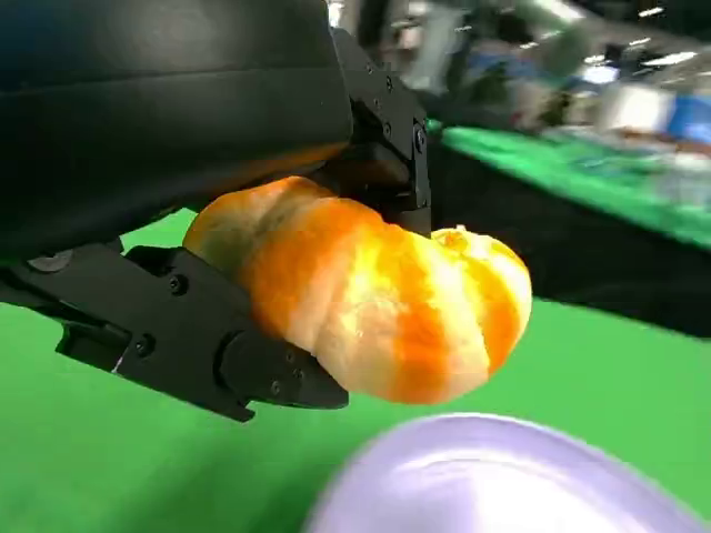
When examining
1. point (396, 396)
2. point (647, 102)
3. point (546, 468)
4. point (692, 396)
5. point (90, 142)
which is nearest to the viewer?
point (90, 142)

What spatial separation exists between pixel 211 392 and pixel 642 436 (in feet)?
1.035

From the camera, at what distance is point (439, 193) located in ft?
2.633

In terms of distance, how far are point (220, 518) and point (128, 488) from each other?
4.2cm

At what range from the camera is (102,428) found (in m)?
0.211

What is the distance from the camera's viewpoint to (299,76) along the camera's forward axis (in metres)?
0.075

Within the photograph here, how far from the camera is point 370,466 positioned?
19.9 centimetres

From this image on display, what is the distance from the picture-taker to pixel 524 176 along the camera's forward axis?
763 mm

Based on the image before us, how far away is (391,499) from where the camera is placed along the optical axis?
0.647 feet

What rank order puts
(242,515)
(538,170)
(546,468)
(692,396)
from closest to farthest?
(242,515), (546,468), (692,396), (538,170)

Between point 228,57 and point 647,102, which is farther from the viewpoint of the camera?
point 647,102

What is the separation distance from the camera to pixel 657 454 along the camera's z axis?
282 mm

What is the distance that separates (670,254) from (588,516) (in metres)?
0.732

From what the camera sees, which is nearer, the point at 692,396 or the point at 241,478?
the point at 241,478

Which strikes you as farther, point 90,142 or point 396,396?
point 396,396

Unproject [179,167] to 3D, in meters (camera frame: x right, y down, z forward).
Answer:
(-0.025, -0.014, 0.061)

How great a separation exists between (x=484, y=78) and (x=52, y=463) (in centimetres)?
162.8

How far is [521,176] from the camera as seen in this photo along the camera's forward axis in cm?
76.4

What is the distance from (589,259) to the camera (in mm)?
804

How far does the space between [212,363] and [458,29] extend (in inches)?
65.87

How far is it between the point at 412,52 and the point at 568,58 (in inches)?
20.53

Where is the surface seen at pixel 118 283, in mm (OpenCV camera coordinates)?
(-42, 3, 76)

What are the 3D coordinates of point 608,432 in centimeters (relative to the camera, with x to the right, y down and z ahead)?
(16.6, 11.1, 29.2)
